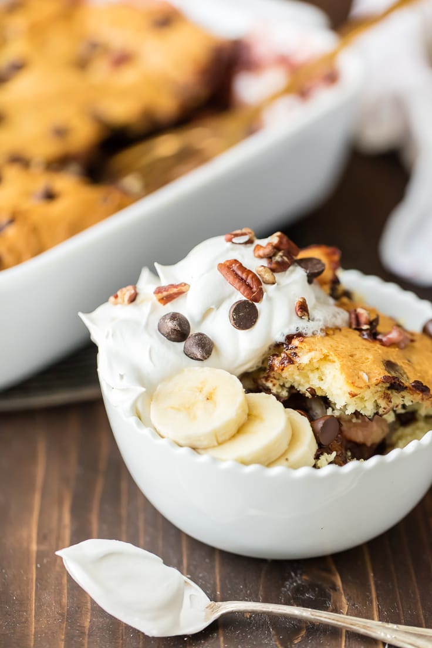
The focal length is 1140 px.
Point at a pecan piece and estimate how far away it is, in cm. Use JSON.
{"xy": [242, 279], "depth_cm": 38.4}
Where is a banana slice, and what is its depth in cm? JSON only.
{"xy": [199, 407], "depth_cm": 36.4}
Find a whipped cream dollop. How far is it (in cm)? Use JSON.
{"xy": [205, 316], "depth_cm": 38.6}
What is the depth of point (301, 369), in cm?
38.0
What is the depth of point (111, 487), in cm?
42.7
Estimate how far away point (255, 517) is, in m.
0.365
